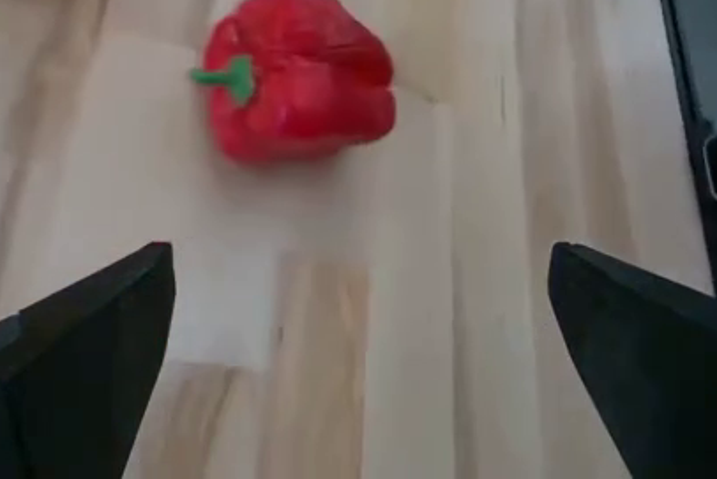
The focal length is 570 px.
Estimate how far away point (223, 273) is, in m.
0.23
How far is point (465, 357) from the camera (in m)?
0.26
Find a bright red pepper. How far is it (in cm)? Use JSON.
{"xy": [295, 76], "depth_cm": 19.9}
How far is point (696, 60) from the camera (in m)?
0.41
